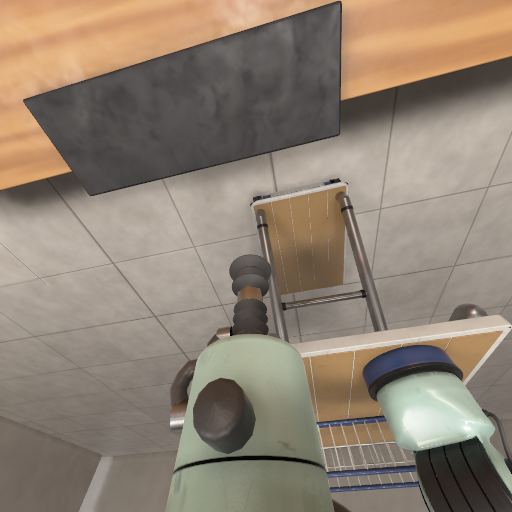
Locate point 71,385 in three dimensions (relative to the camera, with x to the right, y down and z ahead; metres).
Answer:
(-2.220, 1.558, 2.539)

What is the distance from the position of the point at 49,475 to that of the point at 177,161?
584.5 cm

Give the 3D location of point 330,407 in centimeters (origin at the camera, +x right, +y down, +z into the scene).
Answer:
(20.5, 41.6, 58.0)

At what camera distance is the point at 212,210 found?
126.7cm

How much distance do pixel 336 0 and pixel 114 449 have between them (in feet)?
20.904

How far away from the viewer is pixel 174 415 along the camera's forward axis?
0.068 metres

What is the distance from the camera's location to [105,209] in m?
1.247

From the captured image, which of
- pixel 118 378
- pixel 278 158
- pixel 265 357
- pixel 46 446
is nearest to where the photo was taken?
pixel 265 357

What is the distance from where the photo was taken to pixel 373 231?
4.520 feet

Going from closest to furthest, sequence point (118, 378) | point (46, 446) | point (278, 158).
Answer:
point (278, 158), point (118, 378), point (46, 446)

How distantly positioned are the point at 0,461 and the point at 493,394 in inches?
275.51

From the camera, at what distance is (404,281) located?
1649 mm

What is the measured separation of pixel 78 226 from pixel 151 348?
1.373m

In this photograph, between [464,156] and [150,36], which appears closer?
[150,36]

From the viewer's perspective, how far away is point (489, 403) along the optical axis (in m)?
3.187

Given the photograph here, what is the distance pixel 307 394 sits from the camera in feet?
0.208

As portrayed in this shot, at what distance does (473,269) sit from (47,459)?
6.299 meters

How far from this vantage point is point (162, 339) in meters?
2.028

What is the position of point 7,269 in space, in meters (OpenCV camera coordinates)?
(-1.757, 0.095, 1.491)

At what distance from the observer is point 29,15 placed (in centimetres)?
27.4

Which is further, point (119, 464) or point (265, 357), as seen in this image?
point (119, 464)

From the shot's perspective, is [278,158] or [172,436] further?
[172,436]

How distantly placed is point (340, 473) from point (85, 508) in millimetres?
6251
